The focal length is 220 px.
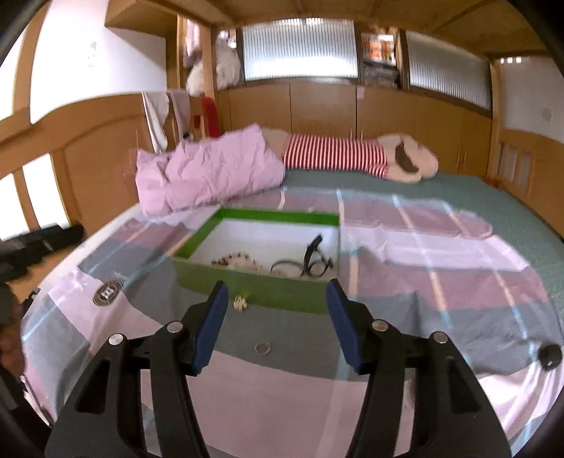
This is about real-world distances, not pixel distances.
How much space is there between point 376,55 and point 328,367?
1675 mm

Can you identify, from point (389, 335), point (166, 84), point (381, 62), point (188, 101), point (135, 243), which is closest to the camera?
point (389, 335)

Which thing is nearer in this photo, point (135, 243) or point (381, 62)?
point (135, 243)

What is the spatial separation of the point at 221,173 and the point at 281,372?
2.049 feet

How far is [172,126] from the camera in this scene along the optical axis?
2.719 feet

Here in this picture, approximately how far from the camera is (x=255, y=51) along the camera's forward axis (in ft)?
3.347

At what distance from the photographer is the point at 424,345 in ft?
0.200

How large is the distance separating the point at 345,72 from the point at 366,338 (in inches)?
55.23

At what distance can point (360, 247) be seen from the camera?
1.403ft

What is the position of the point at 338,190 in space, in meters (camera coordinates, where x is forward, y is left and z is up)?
(0.752, -0.214, 0.139)

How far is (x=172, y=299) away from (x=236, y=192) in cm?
45.4

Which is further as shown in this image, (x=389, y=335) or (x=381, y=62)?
(x=381, y=62)

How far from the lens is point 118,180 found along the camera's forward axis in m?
0.594

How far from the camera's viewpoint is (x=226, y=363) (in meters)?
0.242

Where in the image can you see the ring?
[263,348]

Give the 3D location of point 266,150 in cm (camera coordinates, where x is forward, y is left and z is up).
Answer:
(78.4, 4.7, 29.7)

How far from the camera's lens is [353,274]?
1.255ft

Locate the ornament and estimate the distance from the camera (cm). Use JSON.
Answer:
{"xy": [240, 303], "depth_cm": 32.6}

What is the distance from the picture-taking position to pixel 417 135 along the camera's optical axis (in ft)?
3.341
